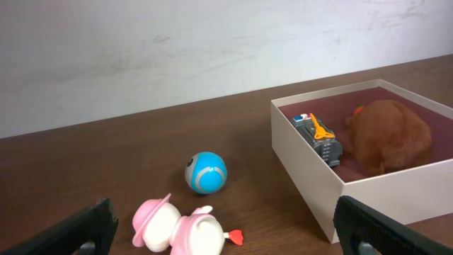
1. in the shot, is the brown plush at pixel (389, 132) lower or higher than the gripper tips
higher
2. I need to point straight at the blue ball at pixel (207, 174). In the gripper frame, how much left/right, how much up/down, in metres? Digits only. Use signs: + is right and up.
-0.027, -0.117
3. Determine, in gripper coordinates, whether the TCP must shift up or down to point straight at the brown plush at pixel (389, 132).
down
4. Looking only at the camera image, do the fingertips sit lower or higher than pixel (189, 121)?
lower
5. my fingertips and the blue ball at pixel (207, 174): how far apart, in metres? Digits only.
0.212
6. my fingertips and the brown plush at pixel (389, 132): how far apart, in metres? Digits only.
0.295
